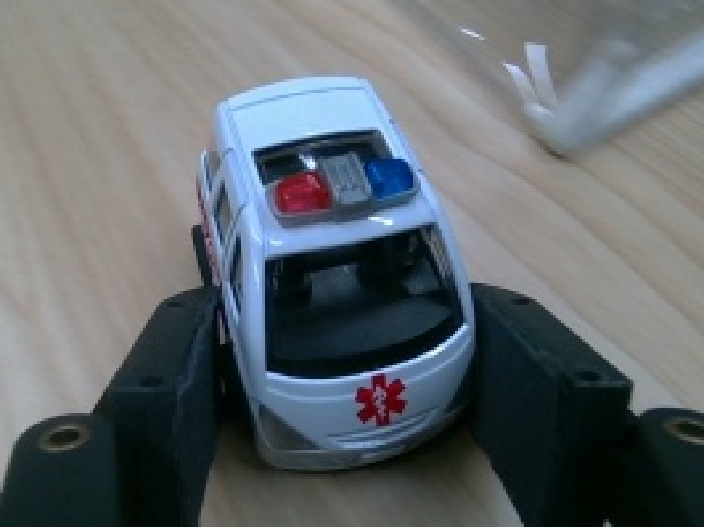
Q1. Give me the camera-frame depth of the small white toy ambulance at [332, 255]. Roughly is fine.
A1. About 83 mm.

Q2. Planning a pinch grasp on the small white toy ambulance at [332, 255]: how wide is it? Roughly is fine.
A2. Best guess: 34 mm.

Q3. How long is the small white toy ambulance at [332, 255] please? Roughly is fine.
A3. I'd put the small white toy ambulance at [332, 255] at 61 mm.

